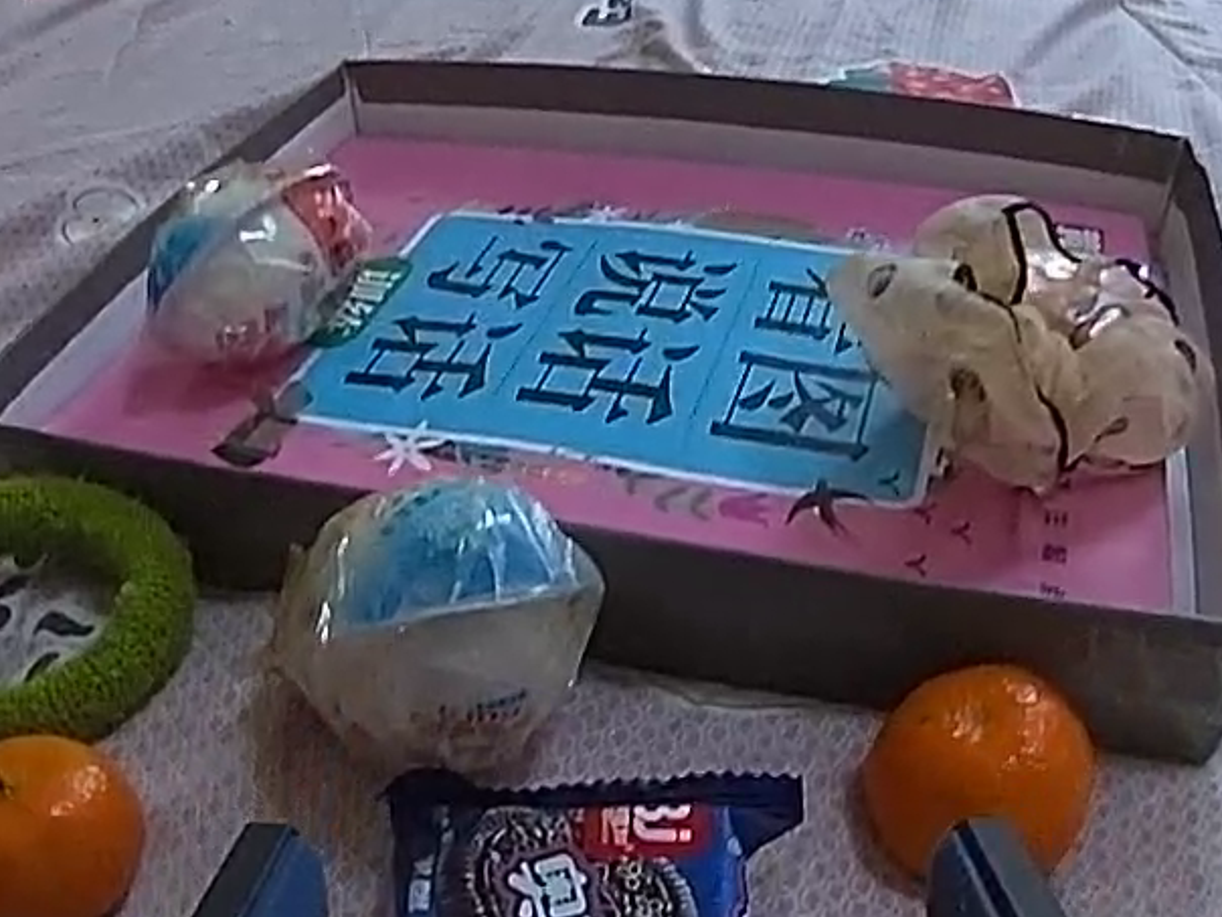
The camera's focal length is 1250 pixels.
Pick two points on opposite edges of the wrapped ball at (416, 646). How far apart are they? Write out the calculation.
Physical size ≈ 5.1 cm
Opposite edges: (342, 744), (531, 496)
Apparent size = √((531 - 342)² + (744 - 496)²) = 312 px
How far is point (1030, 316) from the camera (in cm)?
24.5
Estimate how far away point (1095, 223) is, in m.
0.368
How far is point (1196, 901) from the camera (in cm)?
19.6
